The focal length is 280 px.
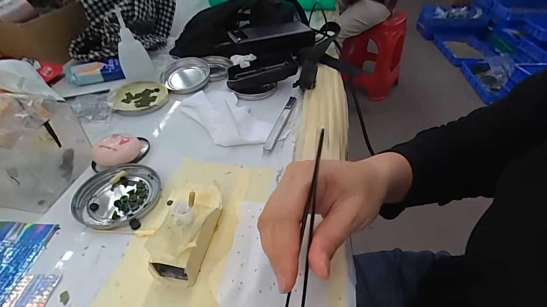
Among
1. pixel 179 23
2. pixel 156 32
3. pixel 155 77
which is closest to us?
pixel 155 77

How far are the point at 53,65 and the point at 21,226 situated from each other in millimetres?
313

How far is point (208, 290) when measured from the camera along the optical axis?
8.77 inches

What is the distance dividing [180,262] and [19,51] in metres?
0.470

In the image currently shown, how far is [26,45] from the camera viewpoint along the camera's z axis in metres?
0.450

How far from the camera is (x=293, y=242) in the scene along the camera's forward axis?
17.1 centimetres

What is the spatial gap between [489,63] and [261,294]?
2686mm

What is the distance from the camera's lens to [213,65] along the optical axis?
1.701 feet

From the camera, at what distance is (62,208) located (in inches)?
11.13

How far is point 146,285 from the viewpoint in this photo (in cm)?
22.7

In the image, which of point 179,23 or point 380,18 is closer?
point 179,23

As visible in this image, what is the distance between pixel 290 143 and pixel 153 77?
0.874 feet

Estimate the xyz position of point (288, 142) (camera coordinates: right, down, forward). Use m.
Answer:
(0.020, -0.014, 0.360)

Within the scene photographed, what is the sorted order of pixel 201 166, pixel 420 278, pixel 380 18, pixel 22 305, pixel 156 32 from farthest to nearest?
1. pixel 380 18
2. pixel 156 32
3. pixel 420 278
4. pixel 201 166
5. pixel 22 305

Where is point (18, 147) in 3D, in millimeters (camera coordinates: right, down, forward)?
(-220, -5, 251)

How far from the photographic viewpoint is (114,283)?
22.8cm

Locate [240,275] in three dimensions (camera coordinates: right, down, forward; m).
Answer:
(-0.027, 0.102, 0.232)

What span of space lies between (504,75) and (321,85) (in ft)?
7.195

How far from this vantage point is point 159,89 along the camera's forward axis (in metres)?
0.442

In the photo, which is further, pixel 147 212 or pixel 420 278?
pixel 420 278

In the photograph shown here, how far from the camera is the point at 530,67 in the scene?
4.747 feet

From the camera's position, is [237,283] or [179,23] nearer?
[237,283]

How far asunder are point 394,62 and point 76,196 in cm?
194.1
